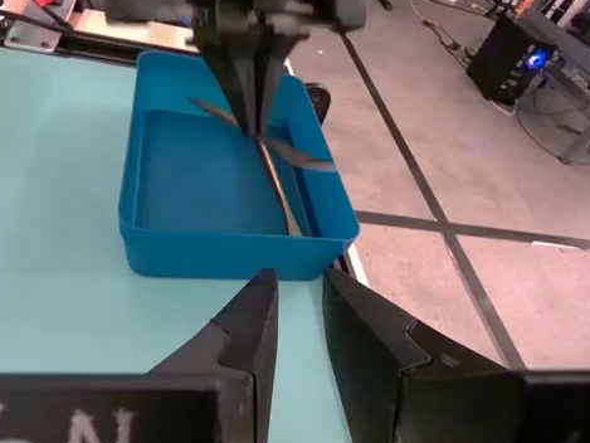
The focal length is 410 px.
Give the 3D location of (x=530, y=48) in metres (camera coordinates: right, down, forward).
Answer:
(1.627, -1.201, 2.926)

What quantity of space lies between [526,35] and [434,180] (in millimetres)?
1595

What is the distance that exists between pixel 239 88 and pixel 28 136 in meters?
0.241

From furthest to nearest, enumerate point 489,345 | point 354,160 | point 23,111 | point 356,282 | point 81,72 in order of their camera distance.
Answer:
point 354,160
point 489,345
point 81,72
point 23,111
point 356,282

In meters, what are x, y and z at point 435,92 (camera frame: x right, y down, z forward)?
(1.004, -0.926, 2.997)

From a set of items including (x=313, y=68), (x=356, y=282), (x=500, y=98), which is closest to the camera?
(x=356, y=282)

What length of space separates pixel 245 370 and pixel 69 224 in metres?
0.327

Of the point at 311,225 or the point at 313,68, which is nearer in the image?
the point at 311,225

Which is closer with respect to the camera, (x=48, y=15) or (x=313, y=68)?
(x=48, y=15)

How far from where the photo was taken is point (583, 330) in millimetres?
1747

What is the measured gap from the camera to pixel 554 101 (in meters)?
3.318

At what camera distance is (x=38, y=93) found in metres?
0.427

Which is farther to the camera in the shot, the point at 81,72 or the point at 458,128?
the point at 458,128

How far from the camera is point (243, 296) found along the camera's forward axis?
8.6 cm

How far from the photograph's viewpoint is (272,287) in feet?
0.302

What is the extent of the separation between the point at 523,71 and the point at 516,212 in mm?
1409

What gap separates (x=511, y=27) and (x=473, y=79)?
432 mm

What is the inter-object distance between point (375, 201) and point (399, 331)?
187.6 cm

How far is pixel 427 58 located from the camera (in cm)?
343.9

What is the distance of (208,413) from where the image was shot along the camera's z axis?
33 mm

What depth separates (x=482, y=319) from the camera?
161.2 centimetres

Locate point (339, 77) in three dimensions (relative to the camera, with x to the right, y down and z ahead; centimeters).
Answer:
(28.3, -94.6, 270.8)

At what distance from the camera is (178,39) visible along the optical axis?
587 millimetres
